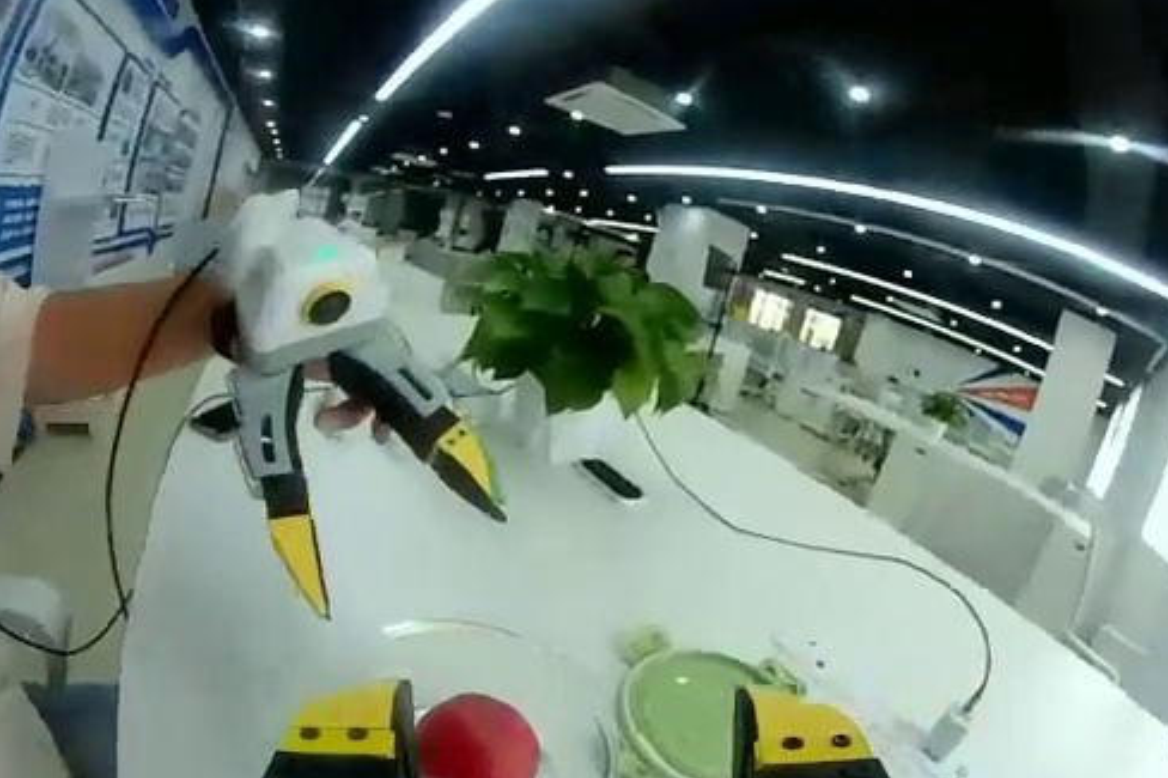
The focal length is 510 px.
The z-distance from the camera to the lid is 13.9 inches.
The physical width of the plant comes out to 11.9 inches.
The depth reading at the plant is 24.3 inches.
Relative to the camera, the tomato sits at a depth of 9.2 inches.
